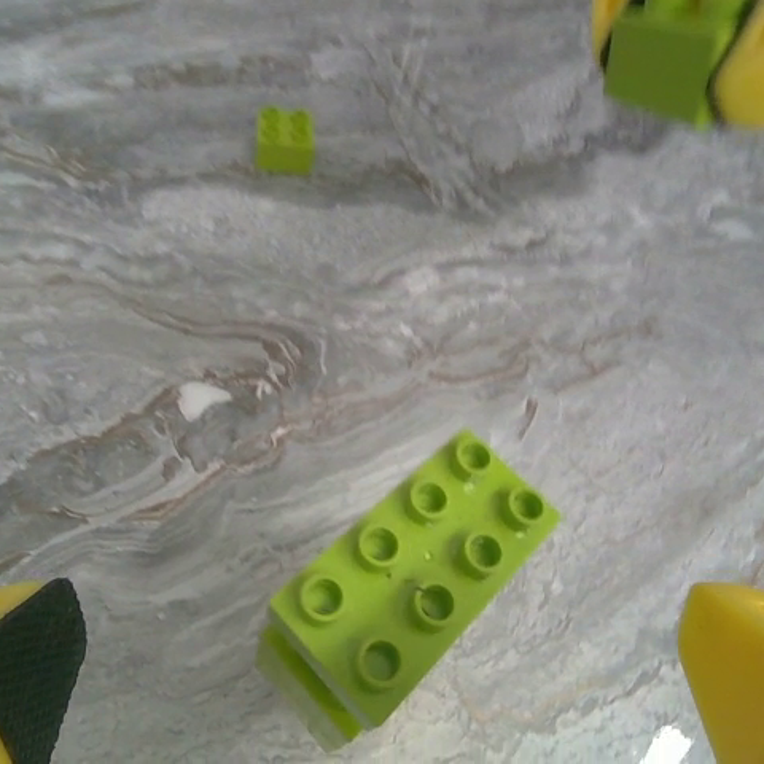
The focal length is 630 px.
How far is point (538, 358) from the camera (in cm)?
31.4
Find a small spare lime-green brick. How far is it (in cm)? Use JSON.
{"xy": [287, 137], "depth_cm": 34.5}
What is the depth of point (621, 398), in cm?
31.0
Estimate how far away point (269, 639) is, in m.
0.145
